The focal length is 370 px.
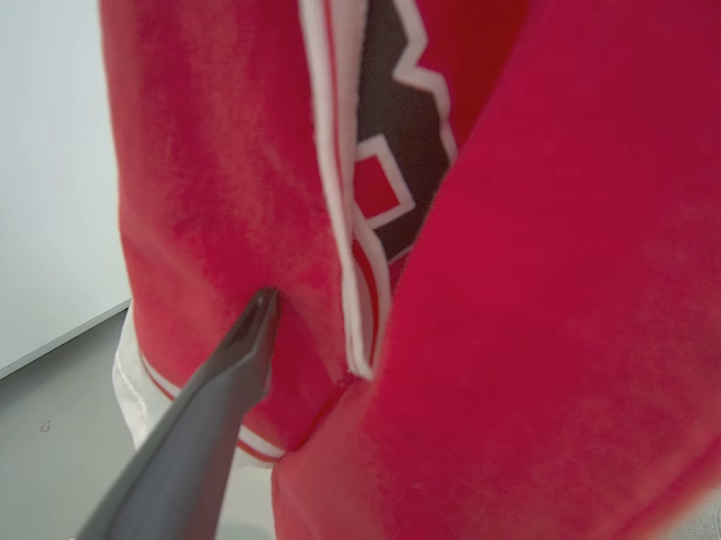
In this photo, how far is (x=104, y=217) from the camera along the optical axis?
1.871 ft

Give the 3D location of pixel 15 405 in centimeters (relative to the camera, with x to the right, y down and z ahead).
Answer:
(-55.5, 21.9, 54.4)

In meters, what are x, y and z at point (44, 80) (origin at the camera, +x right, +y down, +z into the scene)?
(-0.388, -0.234, 0.416)

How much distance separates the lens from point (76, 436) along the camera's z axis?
534 millimetres

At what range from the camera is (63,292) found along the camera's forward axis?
22.00 inches

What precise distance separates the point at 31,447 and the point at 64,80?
20.64 inches

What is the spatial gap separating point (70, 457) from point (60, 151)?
441 mm

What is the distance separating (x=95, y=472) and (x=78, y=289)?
28.7 centimetres

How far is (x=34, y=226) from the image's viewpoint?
47.8 centimetres

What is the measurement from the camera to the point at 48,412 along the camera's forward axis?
1.804 feet

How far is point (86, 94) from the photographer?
46.8 centimetres

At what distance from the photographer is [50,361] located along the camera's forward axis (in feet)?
2.032

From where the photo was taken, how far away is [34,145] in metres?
0.436

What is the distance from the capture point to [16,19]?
14.35 inches

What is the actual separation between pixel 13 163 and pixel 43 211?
78 millimetres

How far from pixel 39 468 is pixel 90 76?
55.5cm

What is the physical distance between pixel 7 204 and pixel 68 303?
0.655 feet

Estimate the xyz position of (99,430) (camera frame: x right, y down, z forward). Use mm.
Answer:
(-411, 253, 549)
